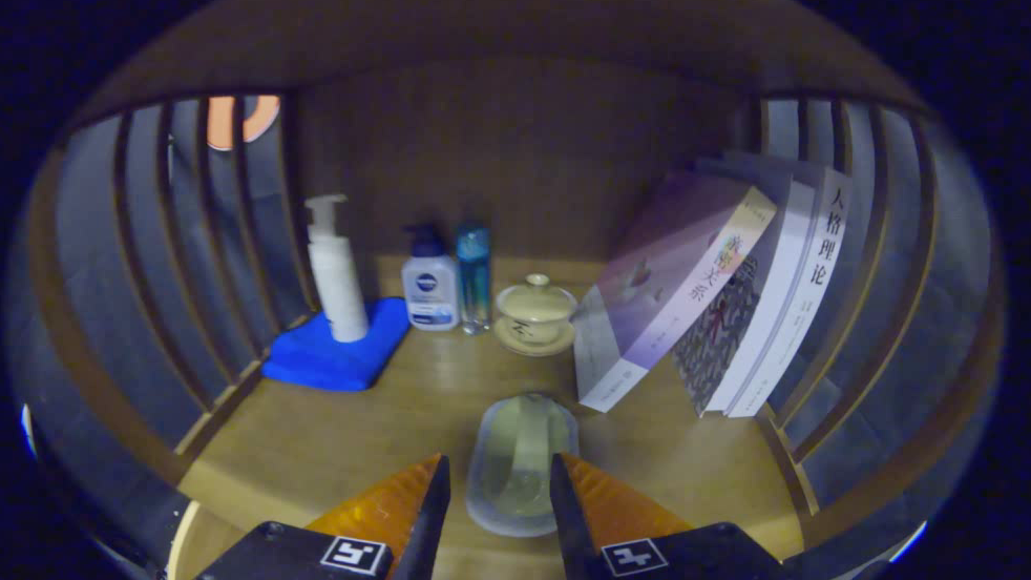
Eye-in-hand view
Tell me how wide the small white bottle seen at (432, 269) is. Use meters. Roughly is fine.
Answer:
0.06 m
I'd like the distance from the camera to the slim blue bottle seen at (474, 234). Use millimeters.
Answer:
321 mm
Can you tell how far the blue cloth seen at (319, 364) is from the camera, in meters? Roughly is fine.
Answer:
0.31 m
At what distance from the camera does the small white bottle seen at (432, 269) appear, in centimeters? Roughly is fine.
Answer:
35 cm
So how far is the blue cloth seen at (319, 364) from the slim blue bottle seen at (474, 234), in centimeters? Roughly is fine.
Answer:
21 cm
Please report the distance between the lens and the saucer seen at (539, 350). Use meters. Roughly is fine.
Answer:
0.35 m
